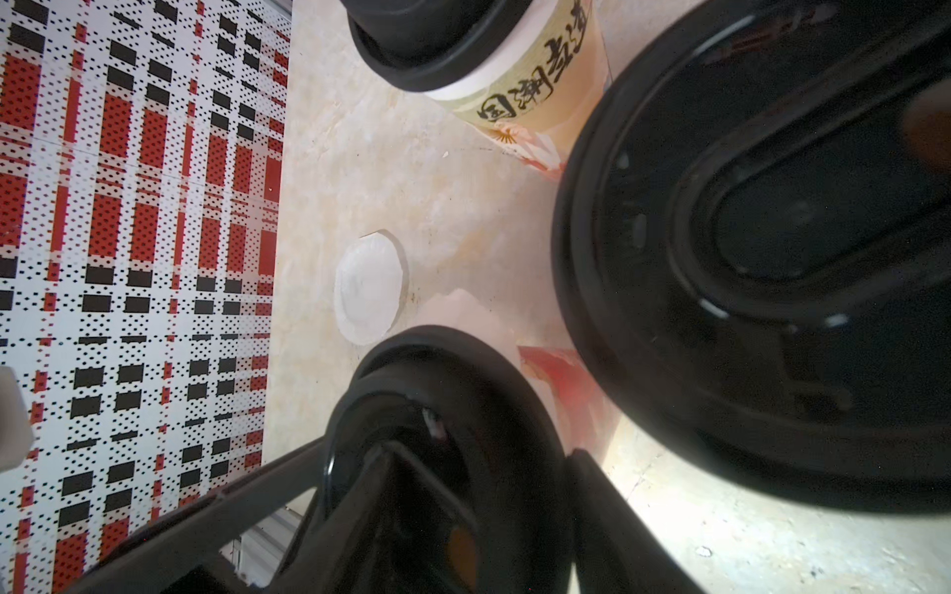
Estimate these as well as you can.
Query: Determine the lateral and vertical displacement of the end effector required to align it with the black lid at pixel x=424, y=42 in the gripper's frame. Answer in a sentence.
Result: The gripper should go 19 millimetres left and 107 millimetres up.
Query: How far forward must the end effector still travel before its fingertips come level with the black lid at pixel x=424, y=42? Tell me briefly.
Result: 67 millimetres ahead.
